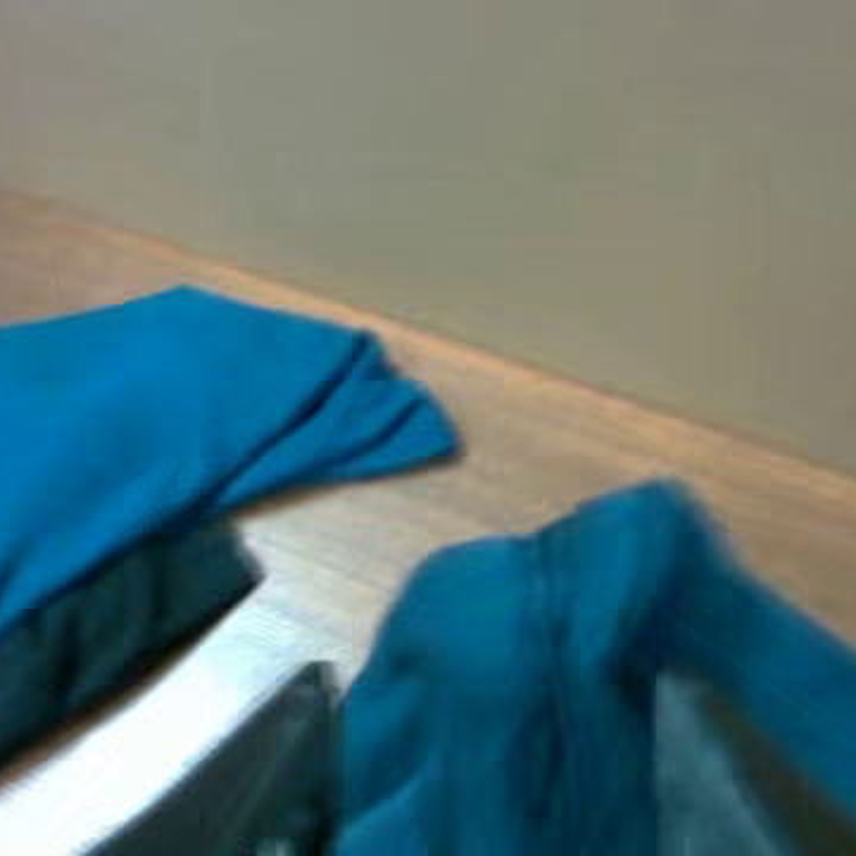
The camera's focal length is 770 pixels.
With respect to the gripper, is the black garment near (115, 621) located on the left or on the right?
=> left
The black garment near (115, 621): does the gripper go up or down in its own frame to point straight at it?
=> down
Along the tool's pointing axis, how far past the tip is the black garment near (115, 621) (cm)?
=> 16.7
